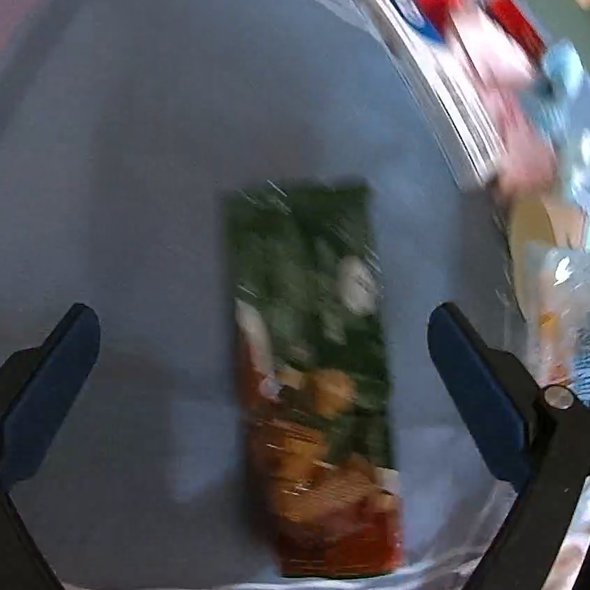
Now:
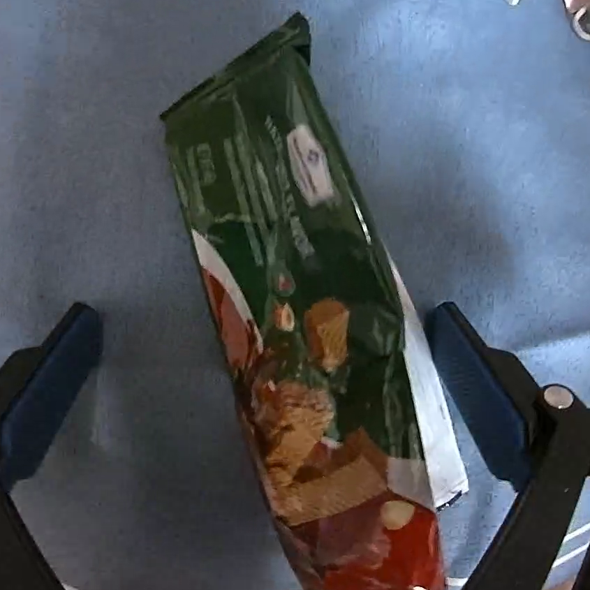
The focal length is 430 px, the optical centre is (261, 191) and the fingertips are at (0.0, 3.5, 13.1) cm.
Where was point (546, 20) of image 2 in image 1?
[477, 206]
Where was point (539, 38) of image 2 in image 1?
[470, 218]
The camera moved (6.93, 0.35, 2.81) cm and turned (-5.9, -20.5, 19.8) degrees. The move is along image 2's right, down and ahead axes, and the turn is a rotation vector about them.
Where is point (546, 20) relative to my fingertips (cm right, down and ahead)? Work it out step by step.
In image 1: (477, 206)
Lens distortion: too large to triangulate
Depth ~ 14.1 cm
Right of the camera ~ 12.0 cm
Down from the camera ~ -7.2 cm
Offset = (right, down, depth) - fingertips = (12.0, -7.2, 14.1) - (0.0, 3.5, 13.1) = (12.0, -10.7, 1.0) cm
Between the fingers? no
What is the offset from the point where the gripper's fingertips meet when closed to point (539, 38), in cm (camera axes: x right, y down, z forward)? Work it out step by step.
In image 1: (470, 218)
Lens distortion: too large to triangulate
Depth ~ 13.7 cm
Right of the camera ~ 11.1 cm
Down from the camera ~ -6.1 cm
Offset = (right, down, depth) - fingertips = (11.1, -6.1, 13.7) - (0.0, 3.5, 13.1) = (11.1, -9.6, 0.6) cm
Between the fingers? no
